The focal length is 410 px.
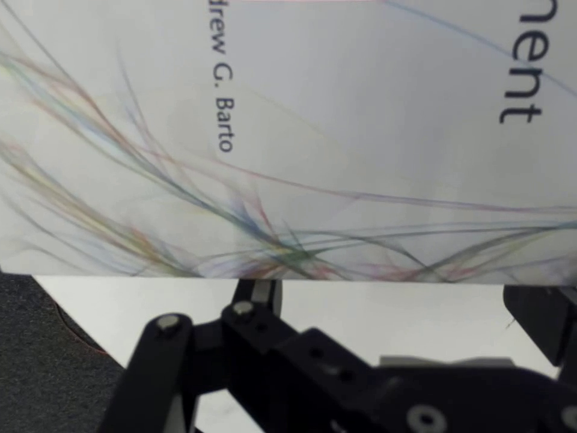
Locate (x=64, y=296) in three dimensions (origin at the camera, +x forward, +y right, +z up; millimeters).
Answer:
(236, -124, -45)

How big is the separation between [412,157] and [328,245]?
36mm

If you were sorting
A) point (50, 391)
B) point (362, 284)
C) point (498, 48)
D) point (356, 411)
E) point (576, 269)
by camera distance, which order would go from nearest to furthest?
point (356, 411), point (498, 48), point (576, 269), point (362, 284), point (50, 391)

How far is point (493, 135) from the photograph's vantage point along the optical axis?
0.105 metres

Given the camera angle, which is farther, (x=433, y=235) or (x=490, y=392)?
(x=433, y=235)

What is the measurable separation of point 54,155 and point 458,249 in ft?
0.389

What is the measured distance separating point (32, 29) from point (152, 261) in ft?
0.225

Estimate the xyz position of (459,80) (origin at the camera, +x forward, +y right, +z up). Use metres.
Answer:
(0.101, 0.043, 0.034)

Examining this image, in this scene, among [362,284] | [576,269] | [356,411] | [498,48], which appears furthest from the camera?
[362,284]

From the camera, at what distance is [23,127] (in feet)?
0.381

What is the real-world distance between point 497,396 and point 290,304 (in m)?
0.158

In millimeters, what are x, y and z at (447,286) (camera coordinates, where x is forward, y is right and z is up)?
(219, 86, -38)

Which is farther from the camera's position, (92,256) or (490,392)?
(92,256)

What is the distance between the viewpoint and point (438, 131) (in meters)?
0.106

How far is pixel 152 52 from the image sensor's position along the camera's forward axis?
10.4 cm

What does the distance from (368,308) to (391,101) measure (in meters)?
0.148

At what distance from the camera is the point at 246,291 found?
0.127 m

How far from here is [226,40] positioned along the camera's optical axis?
103mm

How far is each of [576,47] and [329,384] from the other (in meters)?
0.097

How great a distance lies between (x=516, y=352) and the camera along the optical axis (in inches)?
9.17

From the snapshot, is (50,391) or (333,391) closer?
(333,391)

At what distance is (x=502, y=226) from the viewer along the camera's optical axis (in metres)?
0.115

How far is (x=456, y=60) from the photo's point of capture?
99 millimetres
